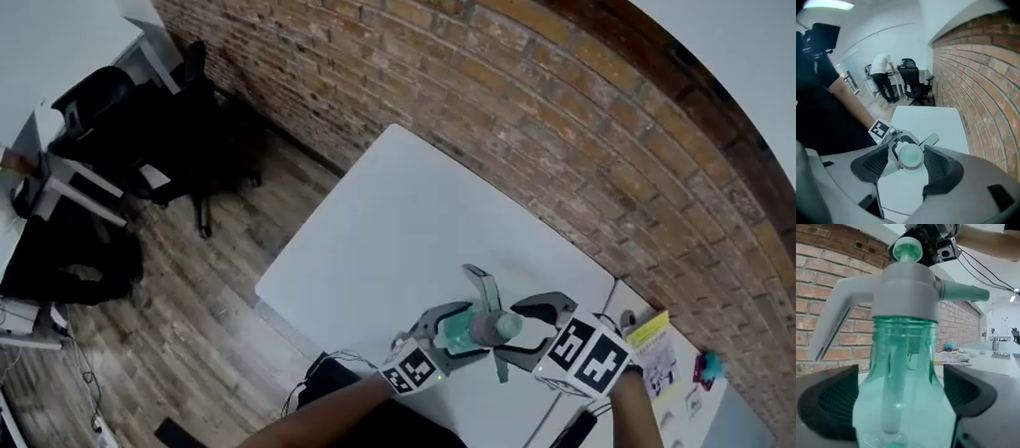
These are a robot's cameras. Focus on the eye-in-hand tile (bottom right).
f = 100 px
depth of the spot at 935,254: 16.8 centimeters
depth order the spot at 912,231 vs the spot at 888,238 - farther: the spot at 888,238
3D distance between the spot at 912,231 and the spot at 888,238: 39.6 centimeters
